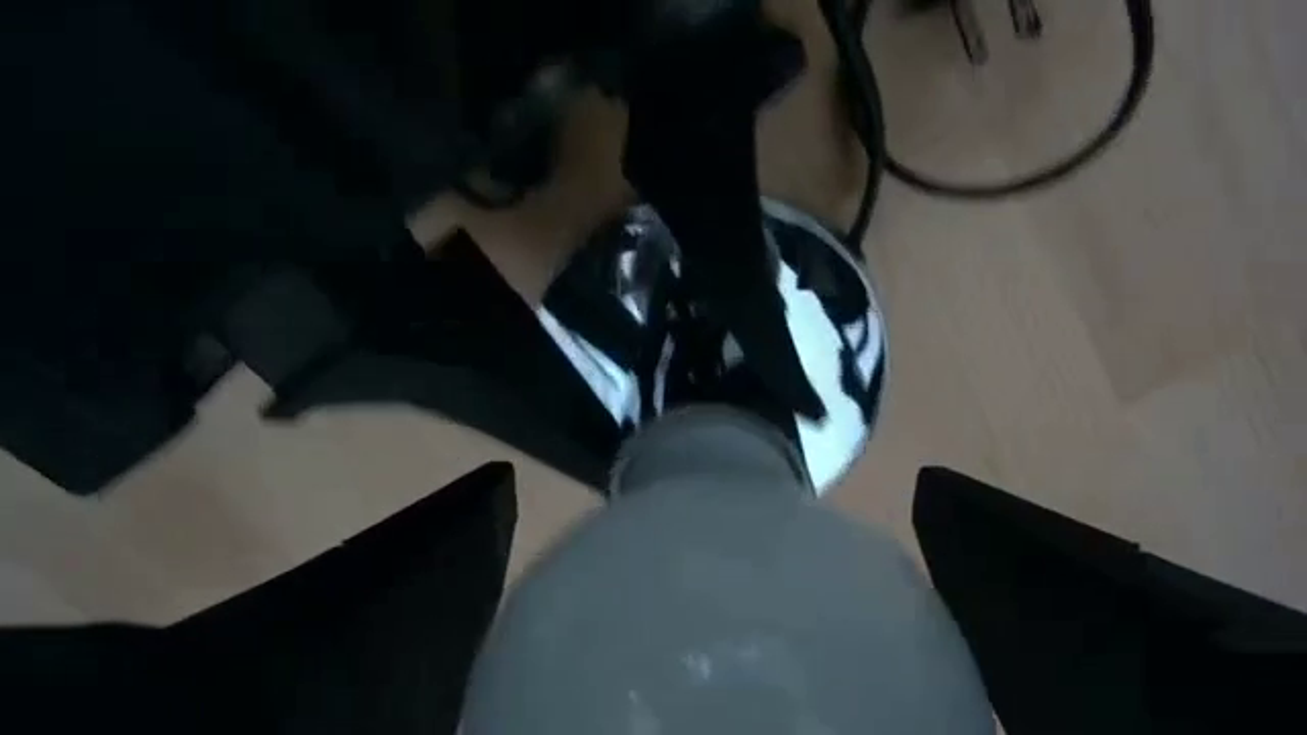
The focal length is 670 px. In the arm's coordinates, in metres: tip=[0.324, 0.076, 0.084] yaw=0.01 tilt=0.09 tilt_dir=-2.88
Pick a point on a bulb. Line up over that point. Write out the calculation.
Bulb: at (703, 601)
Where the gripper would land: (721, 484)
Offset right in the image: about -0.002 m
Offset up in the image: about 0.009 m (as if seen from straight overhead; perspective puts the point's pixel below the landing spot)
Image right, in the arm's axes = (cos(yaw), sin(yaw)) = (cos(0.01), sin(0.01)) = (1.000, 0.010)
Image up, in the arm's axes = (-sin(yaw), cos(yaw)) = (-0.010, 1.000)
Move = offset right * image right + offset up * image up = -0.002 * (1.000, 0.010) + 0.009 * (-0.010, 1.000) = (-0.002, 0.009) m
New position = tip + move = (0.324, 0.076) + (-0.002, 0.009) = (0.322, 0.085) m
Distance to move = sqrt((-0.002)^2 + 0.009^2) = 0.009 m
Lined up already (within 0.02 m)? 0.009 < 0.02, so yes
